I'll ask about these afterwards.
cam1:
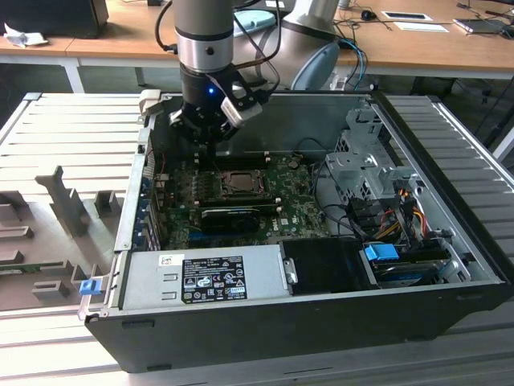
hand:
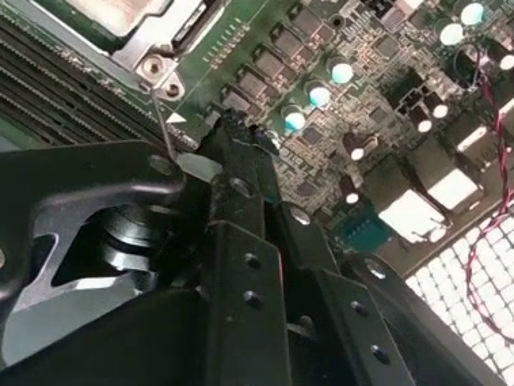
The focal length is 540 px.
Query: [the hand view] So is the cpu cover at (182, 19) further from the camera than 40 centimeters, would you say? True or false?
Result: false
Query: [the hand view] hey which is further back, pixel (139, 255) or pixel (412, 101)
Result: pixel (412, 101)
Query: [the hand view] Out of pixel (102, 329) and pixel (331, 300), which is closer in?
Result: pixel (102, 329)
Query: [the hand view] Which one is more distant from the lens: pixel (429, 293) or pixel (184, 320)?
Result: pixel (429, 293)
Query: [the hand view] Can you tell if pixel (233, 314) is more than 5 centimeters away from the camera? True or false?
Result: true
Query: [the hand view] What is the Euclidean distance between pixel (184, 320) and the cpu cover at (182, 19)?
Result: 14.0 centimeters
